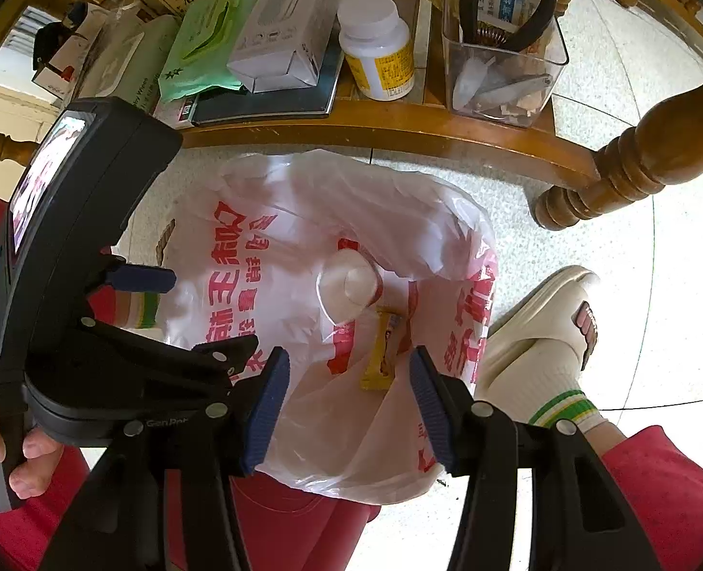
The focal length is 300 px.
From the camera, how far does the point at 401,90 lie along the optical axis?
196mm

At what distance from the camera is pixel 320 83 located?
20.4 cm

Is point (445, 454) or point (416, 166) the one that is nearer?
point (445, 454)

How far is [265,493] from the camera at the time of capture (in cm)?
26.0

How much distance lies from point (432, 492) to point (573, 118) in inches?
20.66

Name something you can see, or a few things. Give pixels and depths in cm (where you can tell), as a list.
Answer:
- wooden table (400, 121): 20.9 cm
- clear box (504, 75)
- white pill bottle (376, 49): 14.6 cm

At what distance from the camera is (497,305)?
1.177 feet

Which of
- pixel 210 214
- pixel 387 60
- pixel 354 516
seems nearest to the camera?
pixel 387 60

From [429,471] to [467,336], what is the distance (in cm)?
9.6

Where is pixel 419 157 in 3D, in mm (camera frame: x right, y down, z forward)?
(93, -174, 373)

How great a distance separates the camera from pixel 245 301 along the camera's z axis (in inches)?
11.10

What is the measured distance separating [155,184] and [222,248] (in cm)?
41.5

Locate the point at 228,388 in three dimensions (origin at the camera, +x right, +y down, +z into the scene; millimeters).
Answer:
(-51, 43, 111)

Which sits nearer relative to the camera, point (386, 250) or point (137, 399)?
point (137, 399)

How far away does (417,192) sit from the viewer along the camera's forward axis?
0.527 feet

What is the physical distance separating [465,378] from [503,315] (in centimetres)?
24.3

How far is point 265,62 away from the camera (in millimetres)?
171

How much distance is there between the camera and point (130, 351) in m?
0.091
